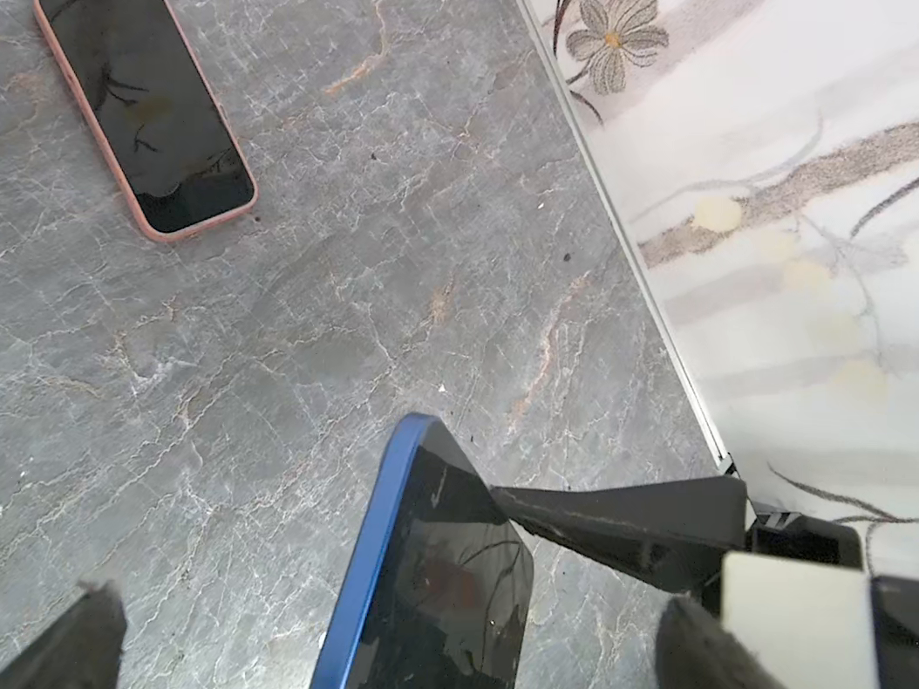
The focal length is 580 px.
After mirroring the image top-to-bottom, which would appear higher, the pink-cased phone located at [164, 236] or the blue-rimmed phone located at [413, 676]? The blue-rimmed phone
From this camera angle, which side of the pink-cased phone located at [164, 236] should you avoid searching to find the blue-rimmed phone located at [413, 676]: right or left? Left
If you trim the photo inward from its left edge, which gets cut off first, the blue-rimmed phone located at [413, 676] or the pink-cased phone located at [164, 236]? The pink-cased phone
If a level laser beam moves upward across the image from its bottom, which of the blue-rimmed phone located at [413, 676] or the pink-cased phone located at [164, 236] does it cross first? The blue-rimmed phone
